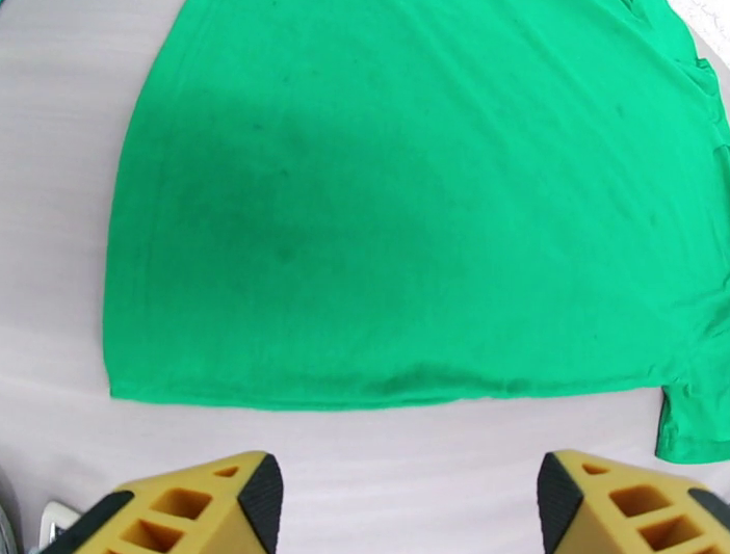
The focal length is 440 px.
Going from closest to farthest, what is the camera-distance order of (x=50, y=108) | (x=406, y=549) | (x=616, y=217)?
(x=50, y=108) < (x=406, y=549) < (x=616, y=217)

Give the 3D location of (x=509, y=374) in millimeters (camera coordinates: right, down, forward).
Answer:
(80, 55, 232)

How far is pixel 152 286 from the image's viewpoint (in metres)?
0.17

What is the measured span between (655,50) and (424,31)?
325 millimetres

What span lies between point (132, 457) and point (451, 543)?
0.18m

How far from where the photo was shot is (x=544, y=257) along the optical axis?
250mm

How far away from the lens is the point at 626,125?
0.31 metres

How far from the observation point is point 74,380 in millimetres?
150

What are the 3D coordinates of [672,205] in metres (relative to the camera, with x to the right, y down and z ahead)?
(0.289, -0.068, 0.331)

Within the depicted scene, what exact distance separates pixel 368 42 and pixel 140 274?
168mm

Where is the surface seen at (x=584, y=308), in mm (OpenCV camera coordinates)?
(144, 21, 261)

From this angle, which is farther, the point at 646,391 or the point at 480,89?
the point at 646,391

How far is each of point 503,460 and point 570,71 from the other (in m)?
0.29

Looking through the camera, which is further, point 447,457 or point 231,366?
point 447,457

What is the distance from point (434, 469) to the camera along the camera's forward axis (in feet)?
0.69

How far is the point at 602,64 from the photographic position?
0.31m

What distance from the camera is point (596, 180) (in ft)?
0.92

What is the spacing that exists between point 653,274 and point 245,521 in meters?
0.35

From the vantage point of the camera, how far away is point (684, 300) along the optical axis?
32.5 cm

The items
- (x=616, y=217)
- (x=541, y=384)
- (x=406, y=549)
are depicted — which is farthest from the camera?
(x=616, y=217)

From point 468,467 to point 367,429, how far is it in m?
0.07

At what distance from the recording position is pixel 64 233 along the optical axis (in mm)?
153

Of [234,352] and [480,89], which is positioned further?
[480,89]
